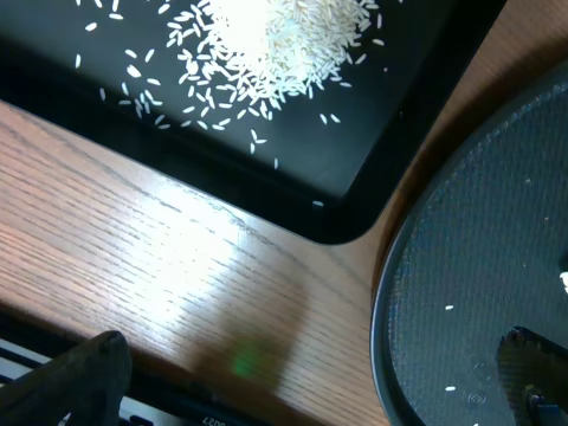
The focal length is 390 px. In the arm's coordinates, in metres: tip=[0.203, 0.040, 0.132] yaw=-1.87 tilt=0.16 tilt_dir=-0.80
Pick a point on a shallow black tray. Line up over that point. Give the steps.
Shallow black tray: at (11, 43)
Spot straight below the gripper: (295, 200)
Error right in the image: about -0.145 m
Error up in the image: about 0.083 m
Image right, in the arm's axes = (cos(yaw), sin(yaw)) = (cos(-1.87), sin(-1.87)) = (-0.295, -0.956)
Image up, in the arm's axes = (-sin(yaw), cos(yaw)) = (0.956, -0.295)
Move = error right * image right + error up * image up = -0.145 * (-0.295, -0.956) + 0.083 * (0.956, -0.295) = (0.122, 0.114) m
Goal = tip + move = (0.203, 0.040) + (0.122, 0.114) = (0.325, 0.154) m
Length of the move = sqrt(0.122^2 + 0.114^2) = 0.167 m
Lined up before moving (within 0.02 m)? 0.167 >= 0.02, so no
